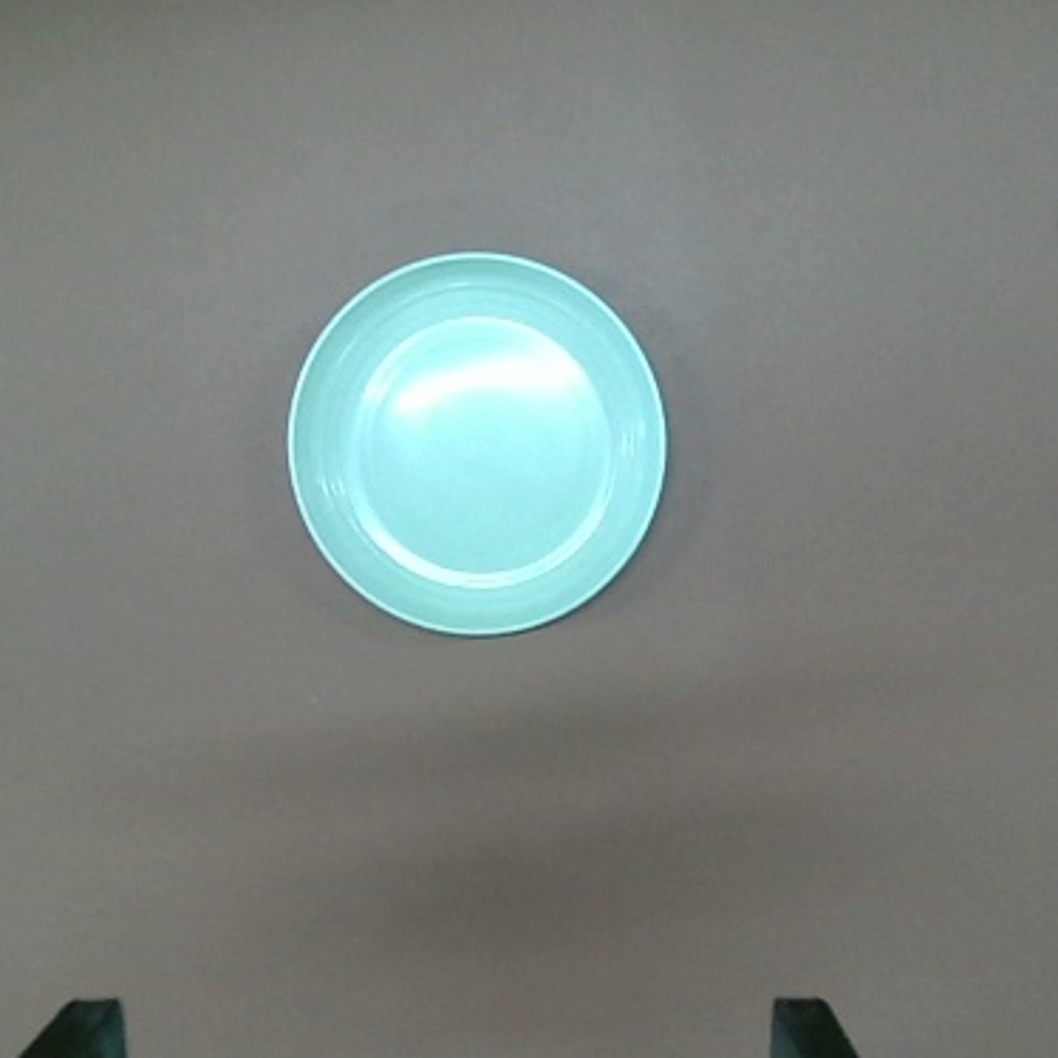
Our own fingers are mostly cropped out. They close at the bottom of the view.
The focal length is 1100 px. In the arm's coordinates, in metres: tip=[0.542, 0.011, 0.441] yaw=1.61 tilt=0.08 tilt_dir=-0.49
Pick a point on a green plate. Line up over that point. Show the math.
Green plate: at (476, 448)
Where the gripper would land: (534, 599)
Offset right in the image ≈ -0.029 m
Offset up in the image ≈ 0.080 m
Image right, in the arm's axes = (cos(yaw), sin(yaw)) = (cos(1.61), sin(1.61)) = (-0.039, 0.999)
Image up, in the arm's axes = (-sin(yaw), cos(yaw)) = (-0.999, -0.039)
Move = offset right · image right + offset up · image up = -0.029 · (-0.039, 0.999) + 0.080 · (-0.999, -0.039) = (-0.079, -0.032) m
Target = tip + move = (0.542, 0.011) + (-0.079, -0.032) = (0.463, -0.021) m
Length of the move = √((-0.079)² + (-0.032)²) = 0.085 m
Lined up before moving (within 0.02 m)? 0.085 ≥ 0.02, so no
